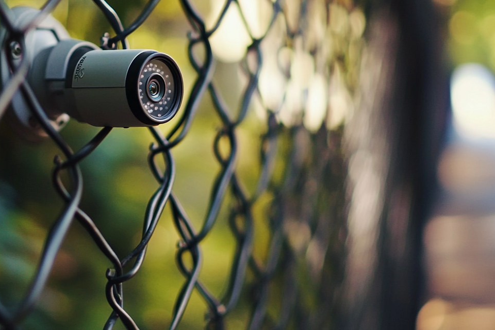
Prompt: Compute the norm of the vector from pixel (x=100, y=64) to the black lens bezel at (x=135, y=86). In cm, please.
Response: 3 cm

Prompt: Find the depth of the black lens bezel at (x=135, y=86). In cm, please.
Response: 47 cm

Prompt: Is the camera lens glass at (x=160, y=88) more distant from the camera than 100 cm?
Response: no

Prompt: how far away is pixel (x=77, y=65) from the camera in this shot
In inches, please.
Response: 19 in

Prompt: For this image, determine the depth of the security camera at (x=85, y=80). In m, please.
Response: 0.49 m

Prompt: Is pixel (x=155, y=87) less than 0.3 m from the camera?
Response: no

